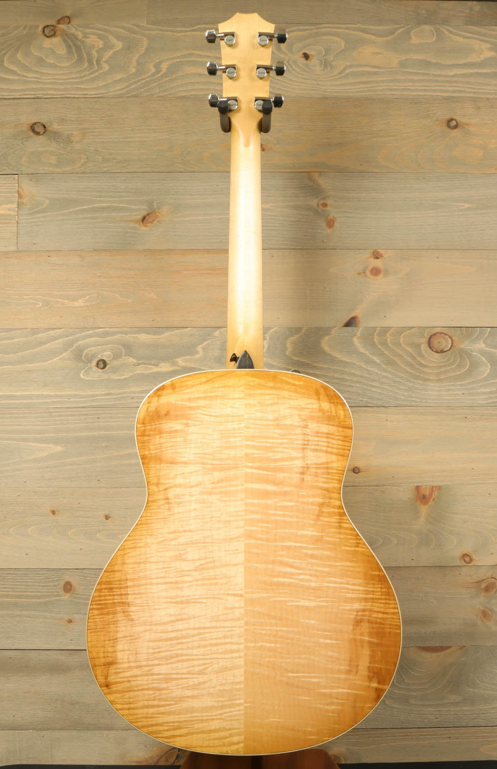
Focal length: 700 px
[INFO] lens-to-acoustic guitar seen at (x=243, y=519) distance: 37 inches
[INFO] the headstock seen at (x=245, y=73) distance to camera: 42 inches
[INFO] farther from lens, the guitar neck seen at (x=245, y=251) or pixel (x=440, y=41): pixel (x=440, y=41)
